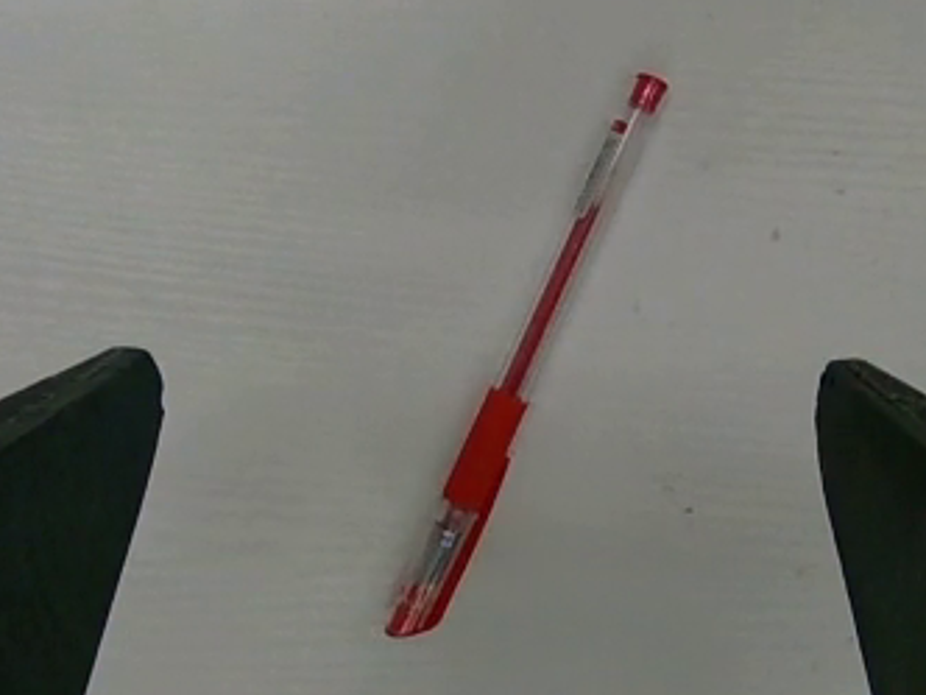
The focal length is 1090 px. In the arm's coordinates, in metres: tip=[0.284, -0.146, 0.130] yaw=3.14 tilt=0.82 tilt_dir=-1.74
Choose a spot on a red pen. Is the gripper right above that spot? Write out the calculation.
Red pen: at (481, 470)
Where the gripper would land: (418, 283)
Error right in the picture ~ 0.015 m
Error up in the picture ~ -0.045 m
Picture right, in the arm's axes = (cos(yaw), sin(yaw)) = (cos(3.14), sin(3.14)) = (-1.000, 0.002)
Picture up, in the arm's axes = (-sin(yaw), cos(yaw)) = (-0.002, -1.000)
Move = error right * picture right + error up * picture up = 0.015 * (-1.000, 0.002) + (-0.045) * (-0.002, -1.000) = (-0.015, 0.045) m
Goal = tip + move = (0.284, -0.146) + (-0.015, 0.045) = (0.269, -0.101) m
Distance to move = sqrt((-0.015)**2 + 0.045**2) = 0.047 m
Lined up (within 0.02 m)? 0.047 >= 0.02, so no
